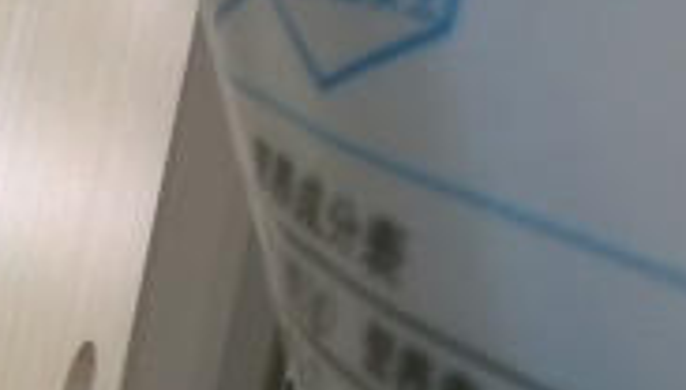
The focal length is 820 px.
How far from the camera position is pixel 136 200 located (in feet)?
1.53

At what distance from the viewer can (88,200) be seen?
1.250 feet

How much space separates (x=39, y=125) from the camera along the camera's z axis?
0.30 m

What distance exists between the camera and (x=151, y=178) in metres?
0.49

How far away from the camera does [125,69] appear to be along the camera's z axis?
398mm

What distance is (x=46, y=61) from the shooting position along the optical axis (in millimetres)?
302

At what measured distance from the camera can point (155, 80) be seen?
45.3 cm
